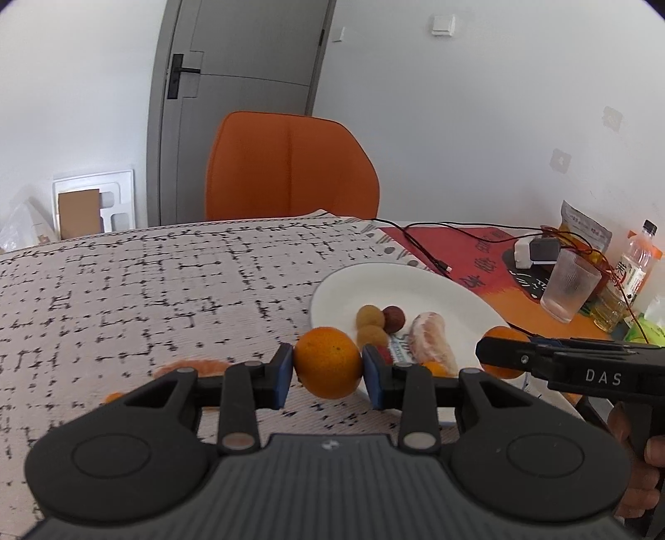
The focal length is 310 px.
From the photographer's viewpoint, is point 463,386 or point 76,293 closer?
point 463,386

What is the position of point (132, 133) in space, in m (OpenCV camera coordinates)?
(-0.952, -0.691, 1.146)

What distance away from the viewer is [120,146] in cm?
114.3

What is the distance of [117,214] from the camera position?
4.192ft

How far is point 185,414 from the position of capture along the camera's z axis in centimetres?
7.2

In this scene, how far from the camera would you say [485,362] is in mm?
175

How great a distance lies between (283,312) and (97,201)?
4.772ft

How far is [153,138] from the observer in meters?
1.214

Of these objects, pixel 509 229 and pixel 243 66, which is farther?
pixel 243 66

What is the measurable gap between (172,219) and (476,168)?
143.9 cm

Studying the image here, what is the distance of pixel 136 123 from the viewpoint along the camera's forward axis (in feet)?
3.714

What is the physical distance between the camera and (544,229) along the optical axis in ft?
1.846

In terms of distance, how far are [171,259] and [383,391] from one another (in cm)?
30.8

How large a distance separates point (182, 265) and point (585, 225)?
2.482 ft

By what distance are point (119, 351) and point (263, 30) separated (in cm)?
162.8

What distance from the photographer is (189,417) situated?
74 mm

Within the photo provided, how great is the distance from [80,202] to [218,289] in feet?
4.658

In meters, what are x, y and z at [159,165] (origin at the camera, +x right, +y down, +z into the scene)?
(-0.850, -0.558, 1.300)

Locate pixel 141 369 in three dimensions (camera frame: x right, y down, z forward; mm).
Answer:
(-143, 70, 196)

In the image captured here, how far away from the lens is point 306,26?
125.1cm

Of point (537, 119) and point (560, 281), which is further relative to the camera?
point (537, 119)

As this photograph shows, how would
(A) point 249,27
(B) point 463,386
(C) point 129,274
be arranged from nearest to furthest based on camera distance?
(B) point 463,386 → (C) point 129,274 → (A) point 249,27

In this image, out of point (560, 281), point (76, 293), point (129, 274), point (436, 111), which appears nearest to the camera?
point (76, 293)
